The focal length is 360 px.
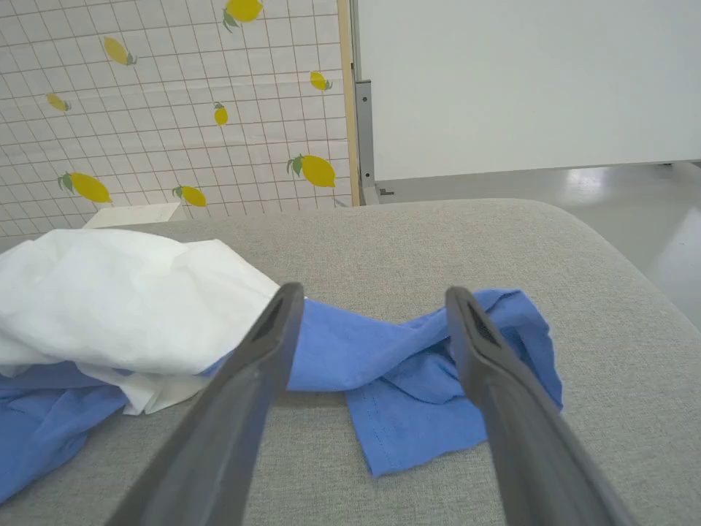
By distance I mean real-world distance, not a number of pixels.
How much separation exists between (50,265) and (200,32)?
700 mm

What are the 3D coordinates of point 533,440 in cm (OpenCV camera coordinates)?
(3.3, 3.2, 6.5)

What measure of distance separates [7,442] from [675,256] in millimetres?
1184

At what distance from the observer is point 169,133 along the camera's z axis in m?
0.85

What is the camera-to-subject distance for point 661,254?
845 millimetres

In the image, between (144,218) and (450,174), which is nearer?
(144,218)

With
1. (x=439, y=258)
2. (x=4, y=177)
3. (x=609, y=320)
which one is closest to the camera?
(x=609, y=320)

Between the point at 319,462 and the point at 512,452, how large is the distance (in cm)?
17.1

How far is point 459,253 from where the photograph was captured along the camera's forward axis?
360 millimetres

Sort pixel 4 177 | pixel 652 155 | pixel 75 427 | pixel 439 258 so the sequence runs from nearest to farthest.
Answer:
pixel 75 427 → pixel 439 258 → pixel 4 177 → pixel 652 155

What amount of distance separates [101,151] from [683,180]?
168.7cm

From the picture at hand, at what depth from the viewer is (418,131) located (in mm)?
1038

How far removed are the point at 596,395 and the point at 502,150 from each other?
99.4 centimetres

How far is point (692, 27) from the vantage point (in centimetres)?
87.7

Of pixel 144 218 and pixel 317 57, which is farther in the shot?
pixel 144 218

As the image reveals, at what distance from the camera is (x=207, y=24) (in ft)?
2.37

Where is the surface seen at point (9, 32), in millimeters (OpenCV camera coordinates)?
(-702, -474, 711)

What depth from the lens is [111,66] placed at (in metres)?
0.76

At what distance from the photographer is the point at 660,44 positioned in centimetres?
90.4

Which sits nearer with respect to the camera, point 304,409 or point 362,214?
point 304,409

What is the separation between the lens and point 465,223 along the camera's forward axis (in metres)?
0.41

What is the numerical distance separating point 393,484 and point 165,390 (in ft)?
0.54

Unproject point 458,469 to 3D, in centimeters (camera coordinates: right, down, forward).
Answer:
(6.2, 11.8, 20.3)
